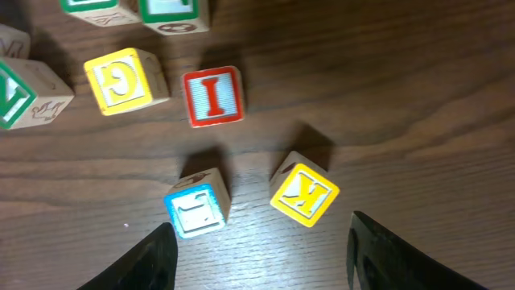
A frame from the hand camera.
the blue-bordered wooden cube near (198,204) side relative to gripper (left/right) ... Left.
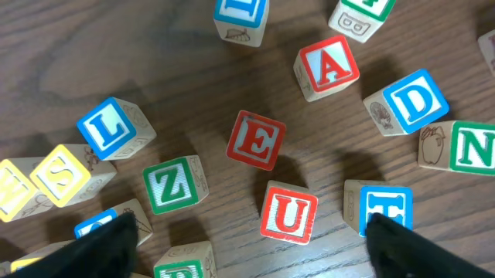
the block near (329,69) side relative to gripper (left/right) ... Right.
